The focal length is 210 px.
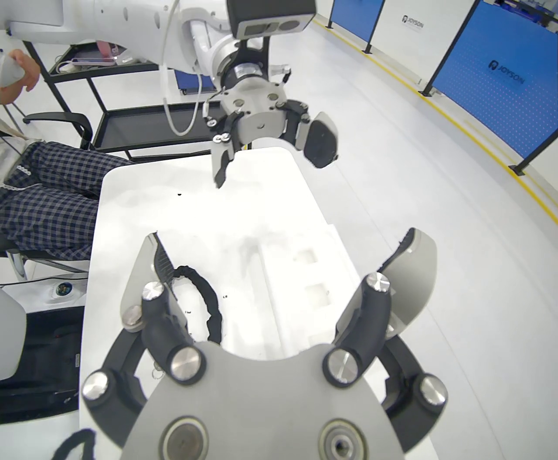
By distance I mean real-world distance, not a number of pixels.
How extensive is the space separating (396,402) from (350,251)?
1255 mm

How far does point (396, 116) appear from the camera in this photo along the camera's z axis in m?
2.147

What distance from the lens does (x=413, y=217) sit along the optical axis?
141.8 centimetres

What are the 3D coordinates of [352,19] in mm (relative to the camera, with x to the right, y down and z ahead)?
(1309, -3269, 3146)

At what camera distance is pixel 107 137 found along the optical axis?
100.9 centimetres

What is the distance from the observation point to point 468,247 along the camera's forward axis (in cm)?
132.4

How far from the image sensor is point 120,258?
48.2 cm

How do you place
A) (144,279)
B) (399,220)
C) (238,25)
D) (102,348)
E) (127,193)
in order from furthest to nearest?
(399,220) > (127,193) > (102,348) > (238,25) > (144,279)

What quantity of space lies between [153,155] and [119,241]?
1.179m

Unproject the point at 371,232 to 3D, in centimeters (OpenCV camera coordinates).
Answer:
(63.5, 7.5, 132.4)

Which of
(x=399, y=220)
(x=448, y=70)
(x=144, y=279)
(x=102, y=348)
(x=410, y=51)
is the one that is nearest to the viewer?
(x=144, y=279)

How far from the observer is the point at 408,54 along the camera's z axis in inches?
103.21

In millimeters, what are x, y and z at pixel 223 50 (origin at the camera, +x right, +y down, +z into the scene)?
(-60, -210, 248)

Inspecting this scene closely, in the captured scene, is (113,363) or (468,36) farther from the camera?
(468,36)

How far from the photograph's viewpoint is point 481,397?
85.2 cm

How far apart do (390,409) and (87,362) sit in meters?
0.538

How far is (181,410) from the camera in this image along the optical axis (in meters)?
0.048

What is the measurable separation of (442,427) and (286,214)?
3.882ft

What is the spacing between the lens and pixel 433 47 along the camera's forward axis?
7.593 feet

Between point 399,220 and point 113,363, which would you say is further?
point 399,220

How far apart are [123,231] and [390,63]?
3920mm

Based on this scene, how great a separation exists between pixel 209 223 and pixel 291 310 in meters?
0.302

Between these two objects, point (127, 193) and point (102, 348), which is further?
point (127, 193)
